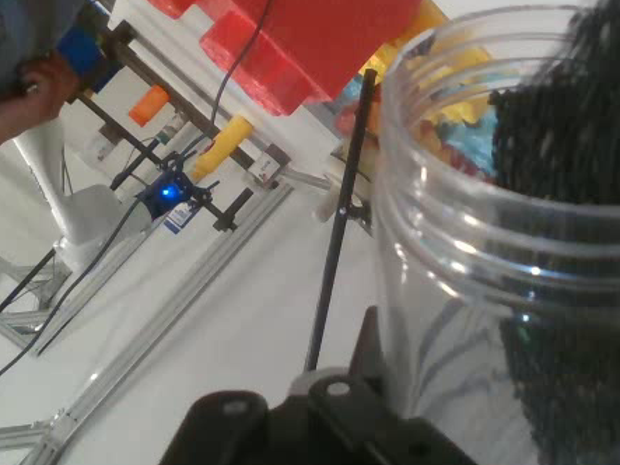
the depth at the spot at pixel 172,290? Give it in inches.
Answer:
Somewhere near 103.8 inches.
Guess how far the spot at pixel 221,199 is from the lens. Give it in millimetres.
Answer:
2687 millimetres or so.
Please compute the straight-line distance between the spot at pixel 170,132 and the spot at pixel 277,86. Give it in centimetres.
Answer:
Around 119.0 centimetres, point to point.
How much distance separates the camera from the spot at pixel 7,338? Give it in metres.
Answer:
Close to 3.430 metres.
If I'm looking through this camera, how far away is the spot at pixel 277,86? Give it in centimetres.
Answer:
Approximately 85.0 centimetres.
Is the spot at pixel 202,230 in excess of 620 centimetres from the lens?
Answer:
No.
